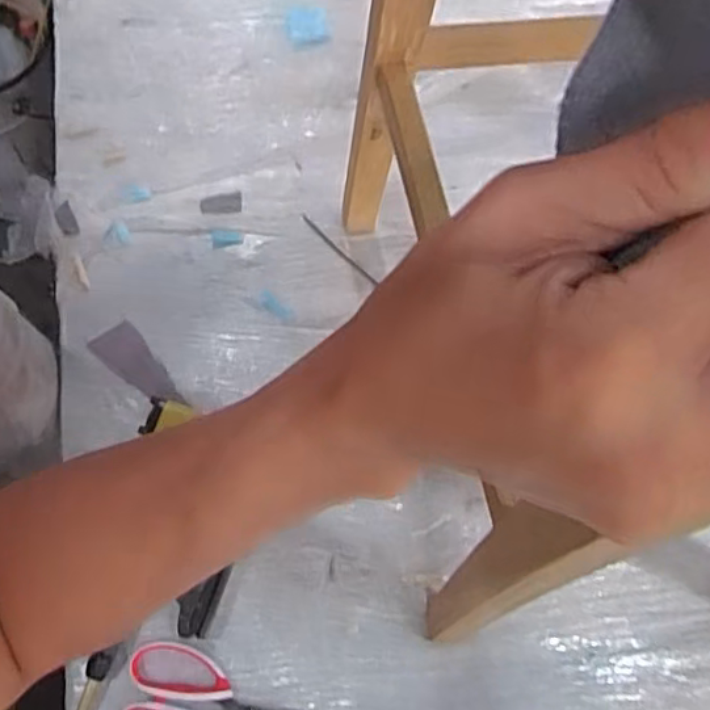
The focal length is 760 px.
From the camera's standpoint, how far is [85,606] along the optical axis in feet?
0.917

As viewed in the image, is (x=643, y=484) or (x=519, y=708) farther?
(x=519, y=708)

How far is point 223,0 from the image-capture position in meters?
0.924

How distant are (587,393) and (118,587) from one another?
19.8cm

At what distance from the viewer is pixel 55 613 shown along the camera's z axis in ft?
0.939

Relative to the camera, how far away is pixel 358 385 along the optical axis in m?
0.206

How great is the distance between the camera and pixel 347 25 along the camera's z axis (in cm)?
91.8

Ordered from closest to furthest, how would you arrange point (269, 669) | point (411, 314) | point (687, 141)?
1. point (687, 141)
2. point (411, 314)
3. point (269, 669)

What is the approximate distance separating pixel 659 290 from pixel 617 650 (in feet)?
2.066

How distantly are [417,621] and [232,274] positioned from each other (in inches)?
15.51

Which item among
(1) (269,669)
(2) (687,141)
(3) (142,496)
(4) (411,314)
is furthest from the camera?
(1) (269,669)

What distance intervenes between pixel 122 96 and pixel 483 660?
2.309 feet

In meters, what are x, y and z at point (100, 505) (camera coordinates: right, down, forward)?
(-0.099, 0.059, 0.284)

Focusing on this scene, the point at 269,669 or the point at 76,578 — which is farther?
the point at 269,669

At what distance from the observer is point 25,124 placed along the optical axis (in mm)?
1239

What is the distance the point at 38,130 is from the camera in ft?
4.101

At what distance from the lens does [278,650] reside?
2.153 feet

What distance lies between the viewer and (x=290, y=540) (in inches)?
27.44

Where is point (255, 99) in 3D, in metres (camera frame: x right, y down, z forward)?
(-0.113, -0.277, 0.870)

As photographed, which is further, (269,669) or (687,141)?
(269,669)

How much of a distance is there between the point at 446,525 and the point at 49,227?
515 millimetres

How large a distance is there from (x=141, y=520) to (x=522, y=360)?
16.6cm

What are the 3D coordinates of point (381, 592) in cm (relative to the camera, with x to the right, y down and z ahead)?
(2.4, 22.0, 68.6)
